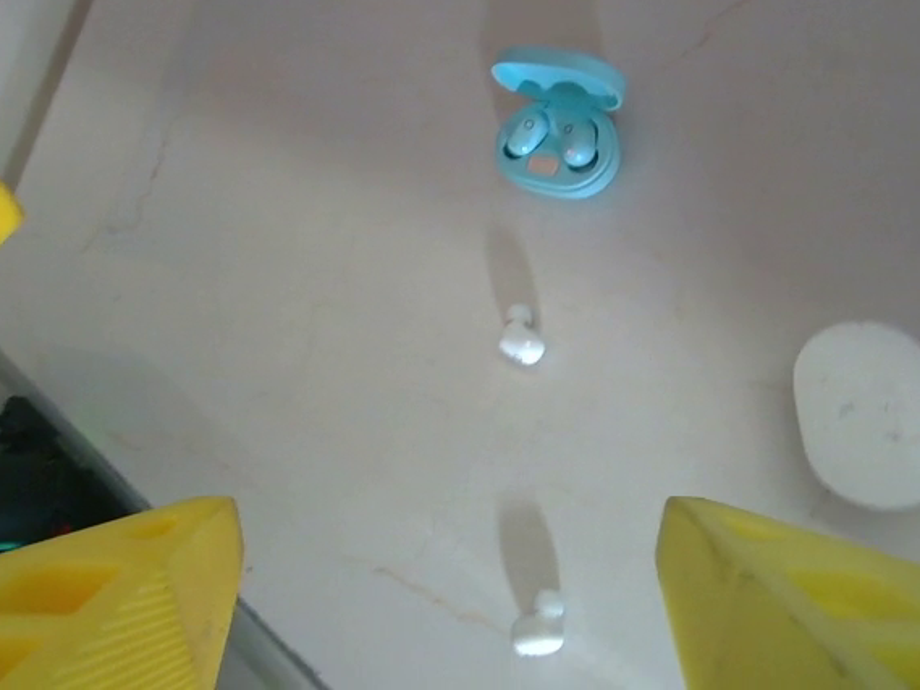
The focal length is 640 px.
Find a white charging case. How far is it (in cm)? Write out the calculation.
Position in the image: (875, 412)
Edge pixels: (849, 322), (895, 509)
Apparent size = √((895 − 849)² + (509 − 322)²) = 193 px
Actual size ≈ 5.9 cm
Distance from the camera = focal length × actual size ÷ apparent size = 640 × 5.9 ÷ 193 = 19.6 cm
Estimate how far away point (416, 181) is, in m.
0.34
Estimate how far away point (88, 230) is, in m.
0.50
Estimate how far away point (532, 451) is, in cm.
27.9
